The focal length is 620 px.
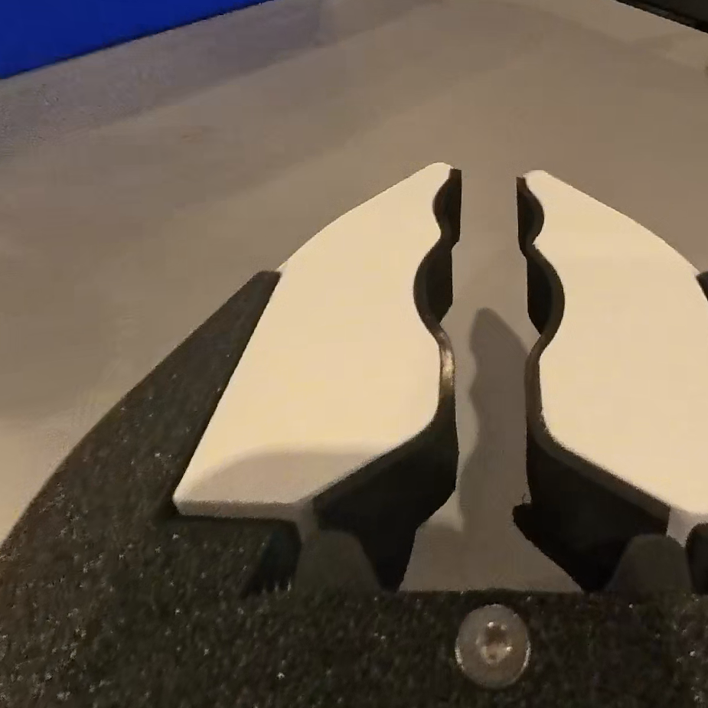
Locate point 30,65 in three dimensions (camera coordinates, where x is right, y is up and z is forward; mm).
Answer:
(-168, 159, 354)

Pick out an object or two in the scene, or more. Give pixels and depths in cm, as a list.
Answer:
- bare grey table (553, 91): 30.8 cm

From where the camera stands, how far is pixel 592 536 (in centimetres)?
7.3

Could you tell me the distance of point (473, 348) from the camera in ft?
0.69

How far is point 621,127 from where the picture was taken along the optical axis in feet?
0.93

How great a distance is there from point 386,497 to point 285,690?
0.072 ft

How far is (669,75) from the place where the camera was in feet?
1.02

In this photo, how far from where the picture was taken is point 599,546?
0.238 feet

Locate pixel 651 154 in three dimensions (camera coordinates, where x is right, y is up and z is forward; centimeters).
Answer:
(14.6, 9.6, 26.6)

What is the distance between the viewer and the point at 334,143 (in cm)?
29.2

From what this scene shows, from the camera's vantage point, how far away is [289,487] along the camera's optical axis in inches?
2.82

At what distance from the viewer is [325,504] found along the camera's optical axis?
0.228 ft
